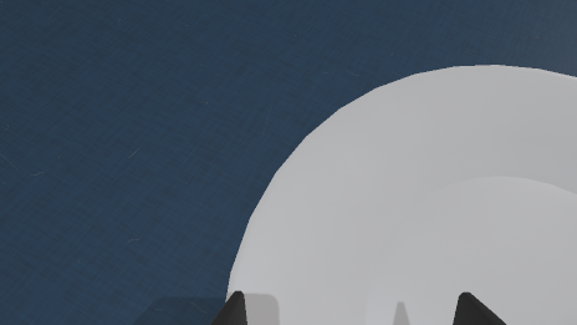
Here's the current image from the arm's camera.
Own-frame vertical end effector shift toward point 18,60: Up.
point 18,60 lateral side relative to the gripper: Left.
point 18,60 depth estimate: 18.9 centimeters.
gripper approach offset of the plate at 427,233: 5.6 centimeters.
